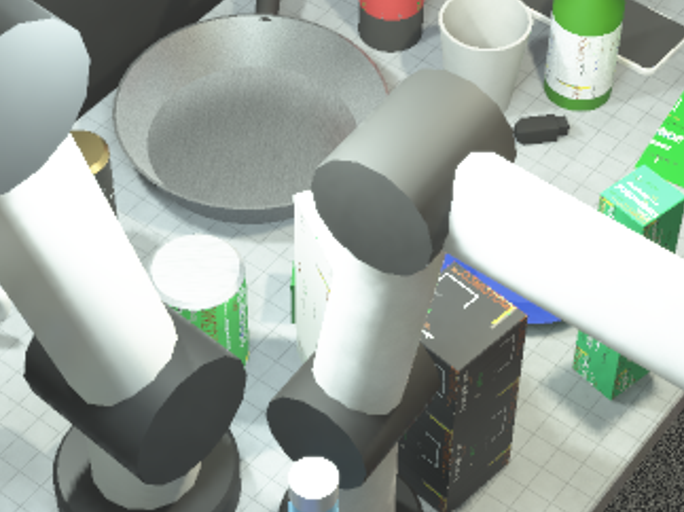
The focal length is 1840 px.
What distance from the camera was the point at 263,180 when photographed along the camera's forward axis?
62.08 inches

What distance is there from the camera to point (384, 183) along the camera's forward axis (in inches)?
38.09

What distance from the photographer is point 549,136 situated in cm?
160.7

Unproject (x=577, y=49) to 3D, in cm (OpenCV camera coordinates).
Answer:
(20.3, -17.8, 158.5)

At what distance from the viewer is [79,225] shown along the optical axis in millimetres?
1048

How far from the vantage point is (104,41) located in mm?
1871

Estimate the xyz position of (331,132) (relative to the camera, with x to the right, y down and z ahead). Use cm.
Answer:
(-0.9, -10.9, 161.6)

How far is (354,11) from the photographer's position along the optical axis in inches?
67.93

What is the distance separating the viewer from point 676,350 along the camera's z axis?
0.957 metres

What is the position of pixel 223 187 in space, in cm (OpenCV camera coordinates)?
(-10.1, -5.9, 157.2)

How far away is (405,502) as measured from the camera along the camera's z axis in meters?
1.330

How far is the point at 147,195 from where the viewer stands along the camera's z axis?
1.570 meters
